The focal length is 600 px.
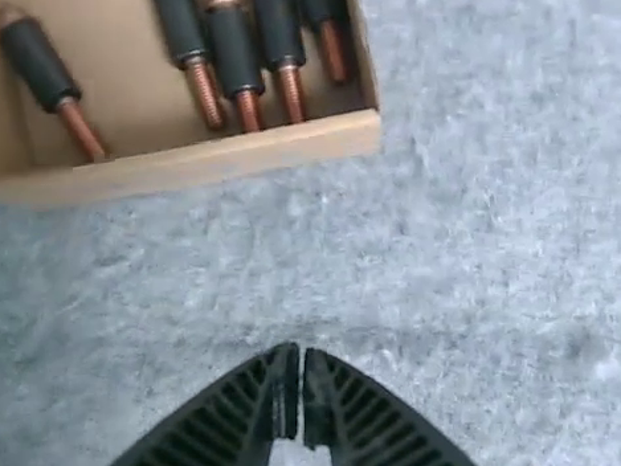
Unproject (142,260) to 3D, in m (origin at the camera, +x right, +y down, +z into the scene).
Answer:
(-0.073, 0.012, 0.265)

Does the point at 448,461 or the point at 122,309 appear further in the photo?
the point at 122,309

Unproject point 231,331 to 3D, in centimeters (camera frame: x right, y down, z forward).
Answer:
(-3.4, 4.3, 26.0)

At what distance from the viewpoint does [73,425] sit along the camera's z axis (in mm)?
262

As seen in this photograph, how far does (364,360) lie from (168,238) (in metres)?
0.100

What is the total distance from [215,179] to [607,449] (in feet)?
0.659

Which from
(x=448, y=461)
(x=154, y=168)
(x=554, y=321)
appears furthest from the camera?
(x=554, y=321)

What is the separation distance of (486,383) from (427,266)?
0.055m

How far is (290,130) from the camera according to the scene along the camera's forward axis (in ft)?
0.698

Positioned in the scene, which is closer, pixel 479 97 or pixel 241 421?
pixel 241 421

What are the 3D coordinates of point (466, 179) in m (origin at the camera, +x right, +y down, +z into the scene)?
(0.068, -0.023, 0.257)

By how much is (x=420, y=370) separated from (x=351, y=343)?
3.1cm

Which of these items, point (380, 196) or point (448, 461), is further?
point (380, 196)

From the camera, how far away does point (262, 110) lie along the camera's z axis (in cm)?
26.1

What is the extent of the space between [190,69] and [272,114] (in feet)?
0.126

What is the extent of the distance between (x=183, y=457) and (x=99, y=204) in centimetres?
20.1

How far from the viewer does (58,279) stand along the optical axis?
268 mm

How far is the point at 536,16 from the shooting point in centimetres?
25.9

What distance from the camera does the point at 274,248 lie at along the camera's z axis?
261mm

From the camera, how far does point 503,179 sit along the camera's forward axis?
0.255 m

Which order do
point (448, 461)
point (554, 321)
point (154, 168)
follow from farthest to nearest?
point (554, 321) > point (154, 168) > point (448, 461)

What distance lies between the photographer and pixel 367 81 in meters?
0.231

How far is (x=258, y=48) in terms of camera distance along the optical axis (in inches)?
10.09
